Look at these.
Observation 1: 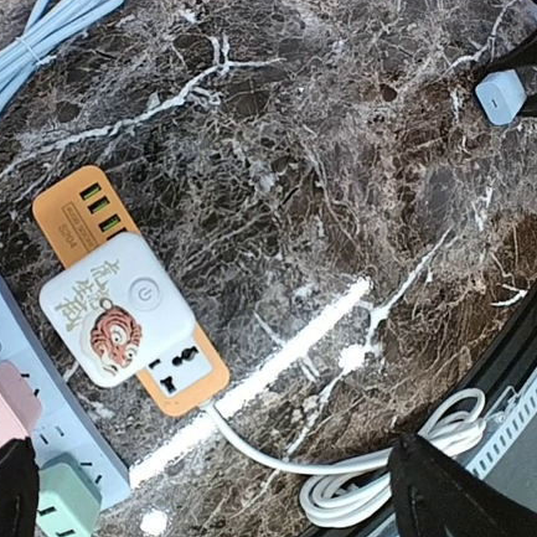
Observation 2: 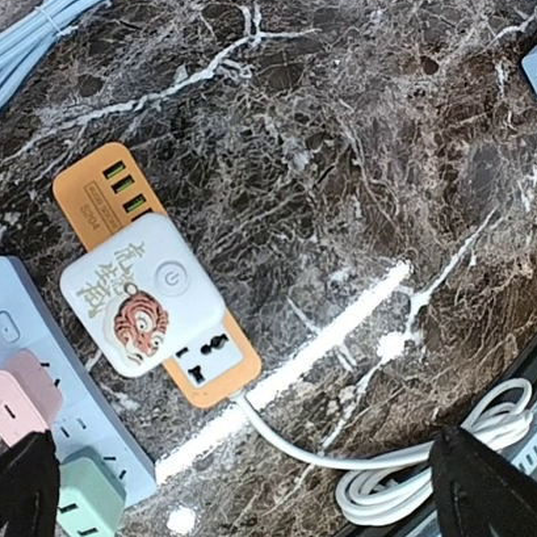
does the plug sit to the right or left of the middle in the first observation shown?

Left.

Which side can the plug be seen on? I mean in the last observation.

Left.

